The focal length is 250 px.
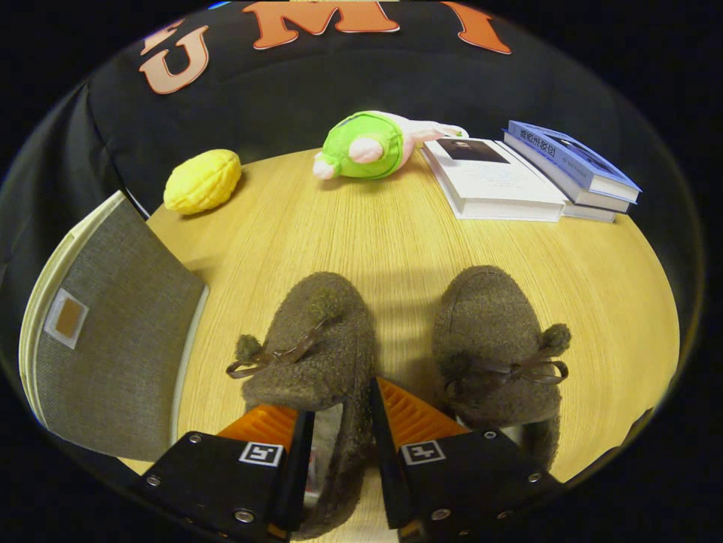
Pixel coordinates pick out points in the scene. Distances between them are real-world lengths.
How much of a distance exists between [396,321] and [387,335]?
0.054 feet

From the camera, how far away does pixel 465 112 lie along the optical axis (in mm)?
468

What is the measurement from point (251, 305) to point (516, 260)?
0.29 meters

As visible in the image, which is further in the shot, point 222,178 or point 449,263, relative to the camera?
point 222,178

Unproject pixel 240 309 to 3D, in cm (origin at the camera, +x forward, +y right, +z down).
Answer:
(24.3, -13.1, 4.7)

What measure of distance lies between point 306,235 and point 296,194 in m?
0.13

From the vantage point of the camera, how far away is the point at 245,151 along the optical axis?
0.60 m

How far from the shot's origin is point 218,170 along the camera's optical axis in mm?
357

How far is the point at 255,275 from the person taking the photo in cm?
27.5

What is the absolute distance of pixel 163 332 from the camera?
6.98 inches

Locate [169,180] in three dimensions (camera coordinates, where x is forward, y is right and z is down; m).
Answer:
(0.336, -0.361, -0.208)

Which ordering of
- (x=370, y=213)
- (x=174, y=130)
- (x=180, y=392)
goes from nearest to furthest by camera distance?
(x=180, y=392), (x=370, y=213), (x=174, y=130)

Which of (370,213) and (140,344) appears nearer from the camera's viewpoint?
(140,344)

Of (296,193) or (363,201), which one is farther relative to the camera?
(296,193)

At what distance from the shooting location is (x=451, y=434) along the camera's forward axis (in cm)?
7.2

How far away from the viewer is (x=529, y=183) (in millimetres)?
271

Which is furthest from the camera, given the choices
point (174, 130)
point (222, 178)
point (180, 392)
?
point (174, 130)

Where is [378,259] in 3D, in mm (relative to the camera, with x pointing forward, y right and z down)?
(263, 18, -14)

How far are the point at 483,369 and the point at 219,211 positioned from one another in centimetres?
48.6

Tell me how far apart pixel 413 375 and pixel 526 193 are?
28.8 centimetres

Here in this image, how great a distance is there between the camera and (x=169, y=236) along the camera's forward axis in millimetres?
388

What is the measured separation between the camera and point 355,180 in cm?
37.9

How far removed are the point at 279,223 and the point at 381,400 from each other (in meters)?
0.31
